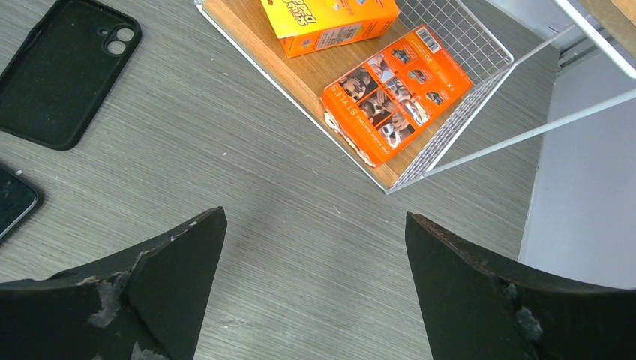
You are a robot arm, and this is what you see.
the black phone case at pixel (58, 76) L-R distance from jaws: Left by 24.3 cm.
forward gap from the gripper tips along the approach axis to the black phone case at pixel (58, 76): 18.4 cm.
